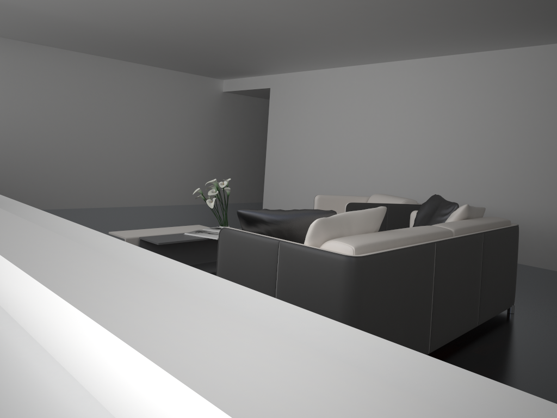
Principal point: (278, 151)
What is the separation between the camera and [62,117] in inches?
296

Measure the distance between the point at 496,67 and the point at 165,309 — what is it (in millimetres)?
6109

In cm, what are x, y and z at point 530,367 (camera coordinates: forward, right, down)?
(262, 138, 118)

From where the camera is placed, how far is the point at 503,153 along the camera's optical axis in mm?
5669

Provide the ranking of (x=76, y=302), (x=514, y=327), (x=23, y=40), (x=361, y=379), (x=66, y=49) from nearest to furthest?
(x=361, y=379) < (x=76, y=302) < (x=514, y=327) < (x=23, y=40) < (x=66, y=49)

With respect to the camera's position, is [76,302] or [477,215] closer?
[76,302]

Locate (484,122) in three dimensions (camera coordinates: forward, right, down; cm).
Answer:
(585, 252, -36)

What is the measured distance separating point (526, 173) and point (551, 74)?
1134 millimetres

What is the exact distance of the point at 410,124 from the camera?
6.58 meters

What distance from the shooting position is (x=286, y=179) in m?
8.24

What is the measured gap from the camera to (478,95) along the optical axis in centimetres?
592

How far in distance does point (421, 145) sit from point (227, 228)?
444 centimetres

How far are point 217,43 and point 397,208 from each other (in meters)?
3.25

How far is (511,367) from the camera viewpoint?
261 cm

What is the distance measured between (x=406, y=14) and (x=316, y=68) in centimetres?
316

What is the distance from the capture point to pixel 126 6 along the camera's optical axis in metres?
4.95

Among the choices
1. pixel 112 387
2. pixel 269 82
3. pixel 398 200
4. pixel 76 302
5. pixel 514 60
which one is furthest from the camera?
pixel 269 82

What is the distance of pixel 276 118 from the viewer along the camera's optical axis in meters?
8.50

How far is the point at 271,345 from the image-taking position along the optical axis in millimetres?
372

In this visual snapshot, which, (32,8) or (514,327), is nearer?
(514,327)

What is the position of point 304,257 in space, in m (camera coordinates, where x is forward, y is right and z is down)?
(2.23, 0.12, 0.49)

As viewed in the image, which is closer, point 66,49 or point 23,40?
point 23,40

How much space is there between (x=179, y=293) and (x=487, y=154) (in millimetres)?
5933
